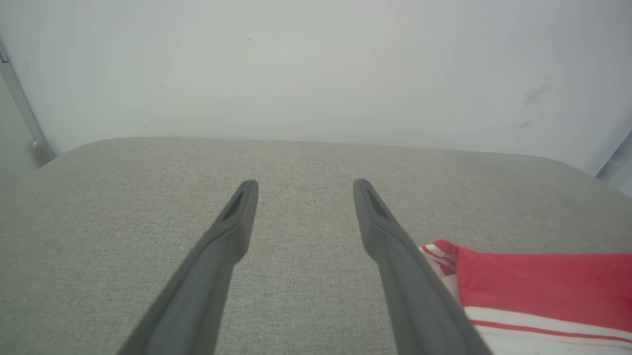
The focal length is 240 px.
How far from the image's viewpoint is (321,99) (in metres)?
0.629

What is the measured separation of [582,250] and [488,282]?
17.9 cm

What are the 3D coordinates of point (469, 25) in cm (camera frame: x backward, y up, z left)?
(-57.3, 35.2, -37.5)

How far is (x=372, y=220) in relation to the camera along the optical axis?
80mm

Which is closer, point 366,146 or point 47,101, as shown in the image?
point 366,146

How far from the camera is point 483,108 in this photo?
0.698 m

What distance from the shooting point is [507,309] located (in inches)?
8.06

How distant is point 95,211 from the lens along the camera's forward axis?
0.836ft

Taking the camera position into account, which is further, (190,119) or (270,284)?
(190,119)

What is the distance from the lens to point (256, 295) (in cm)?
19.9

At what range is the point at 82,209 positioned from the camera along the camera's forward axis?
0.256 meters

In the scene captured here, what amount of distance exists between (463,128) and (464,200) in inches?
18.98

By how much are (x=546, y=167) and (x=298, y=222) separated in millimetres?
560

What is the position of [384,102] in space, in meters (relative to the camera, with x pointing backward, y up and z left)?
(-0.654, 0.183, -0.188)

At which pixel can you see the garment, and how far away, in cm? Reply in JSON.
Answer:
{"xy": [542, 281], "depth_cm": 23.1}

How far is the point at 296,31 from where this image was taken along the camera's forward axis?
542mm

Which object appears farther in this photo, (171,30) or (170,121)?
(170,121)

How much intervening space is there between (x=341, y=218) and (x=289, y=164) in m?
0.139
